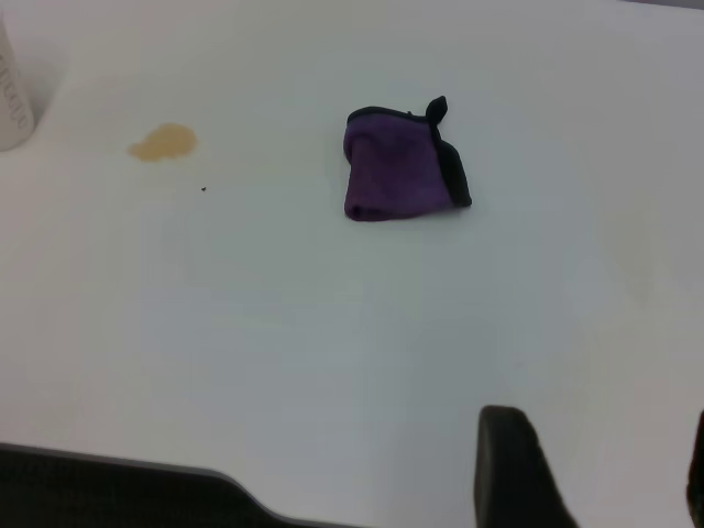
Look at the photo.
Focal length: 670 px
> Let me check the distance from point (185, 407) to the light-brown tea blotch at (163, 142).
265mm
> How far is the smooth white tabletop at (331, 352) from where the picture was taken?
519mm
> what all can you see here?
a folded purple cloth with black trim, a brown spill, a tiny dark speck, part of a white cup-like thing with lettering, a white tabletop and dark gripper fingers
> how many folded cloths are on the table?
there's just one.
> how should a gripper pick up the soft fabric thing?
pinch a raised fold or edge from above and lift it gently, since it's soft and will flop.
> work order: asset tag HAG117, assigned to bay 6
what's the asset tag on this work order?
the asset tag is HAG117.
